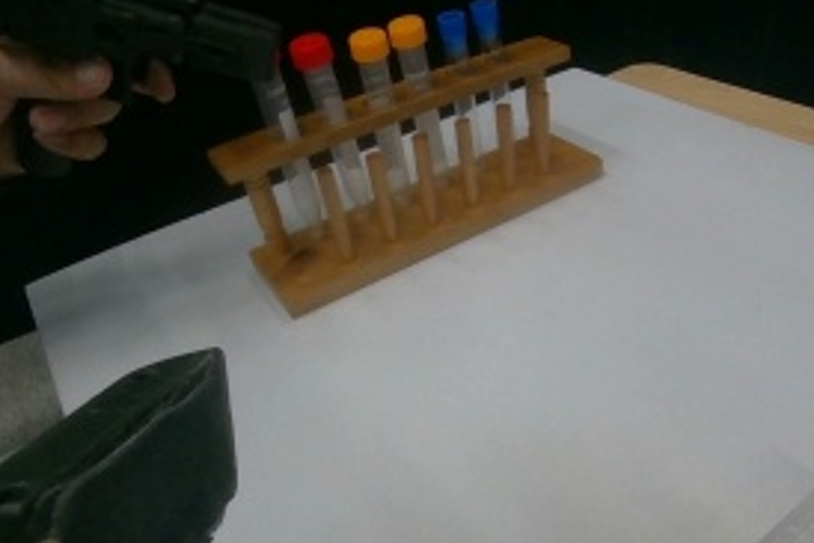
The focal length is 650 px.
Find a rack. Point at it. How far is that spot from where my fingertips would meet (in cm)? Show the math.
Where the fingertips would meet: pixel (531, 375), depth ~ 11.2 cm
Rack: pixel (322, 259), depth ~ 39.6 cm
Forward = object depth - fingertip depth = 39.6 - 11.2 = 28.4 cm
Right of the fingertips ~ -10.5 cm
Down from the fingertips ~ -5.4 cm
Distance = sqrt(forward**2 + right**2 + down**2) = sqrt(28.4**2 + (-10.5)**2 + (-5.4)**2) = 30.8 cm
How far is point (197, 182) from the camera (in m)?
1.147
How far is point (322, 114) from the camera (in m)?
0.369
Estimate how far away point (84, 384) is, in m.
0.354
